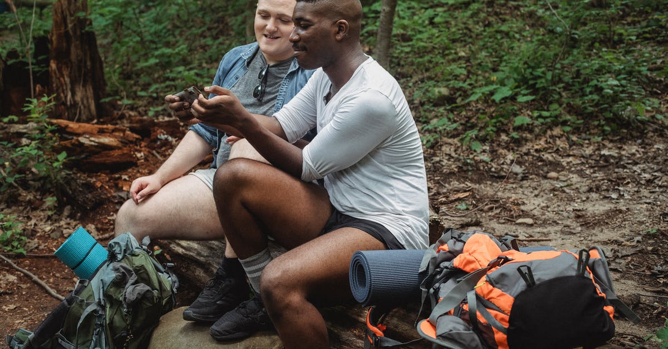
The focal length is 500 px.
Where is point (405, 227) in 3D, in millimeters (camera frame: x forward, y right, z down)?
(2406, 342, 255)

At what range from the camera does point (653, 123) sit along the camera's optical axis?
218 inches

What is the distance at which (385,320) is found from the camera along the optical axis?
91.7 inches

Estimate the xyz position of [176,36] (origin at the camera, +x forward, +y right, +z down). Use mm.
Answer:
(9133, -2850, -2502)

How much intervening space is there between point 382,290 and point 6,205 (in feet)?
13.4

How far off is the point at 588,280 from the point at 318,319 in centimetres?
107

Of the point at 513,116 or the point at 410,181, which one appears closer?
the point at 410,181

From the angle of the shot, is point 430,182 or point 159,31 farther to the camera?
point 159,31

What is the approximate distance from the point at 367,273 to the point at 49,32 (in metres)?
6.22

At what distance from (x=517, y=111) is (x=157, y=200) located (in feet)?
14.5

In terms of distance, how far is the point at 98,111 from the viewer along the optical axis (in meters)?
6.25

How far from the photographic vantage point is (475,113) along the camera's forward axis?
6023mm

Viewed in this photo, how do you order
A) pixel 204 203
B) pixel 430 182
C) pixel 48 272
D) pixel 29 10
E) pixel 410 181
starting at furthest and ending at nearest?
pixel 29 10, pixel 430 182, pixel 48 272, pixel 204 203, pixel 410 181

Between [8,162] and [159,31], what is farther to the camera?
[159,31]

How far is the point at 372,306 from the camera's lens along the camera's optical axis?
228 centimetres

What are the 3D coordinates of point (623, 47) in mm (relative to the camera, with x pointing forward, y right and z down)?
(6836, 3930, -1729)

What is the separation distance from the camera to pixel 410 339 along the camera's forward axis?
89.2 inches

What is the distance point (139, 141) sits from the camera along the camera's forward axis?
221 inches

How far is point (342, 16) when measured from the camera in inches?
93.3

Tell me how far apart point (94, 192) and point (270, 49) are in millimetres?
2675

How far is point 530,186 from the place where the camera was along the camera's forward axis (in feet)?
16.4

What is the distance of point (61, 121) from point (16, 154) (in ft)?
2.90

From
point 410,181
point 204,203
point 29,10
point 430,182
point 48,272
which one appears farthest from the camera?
point 29,10
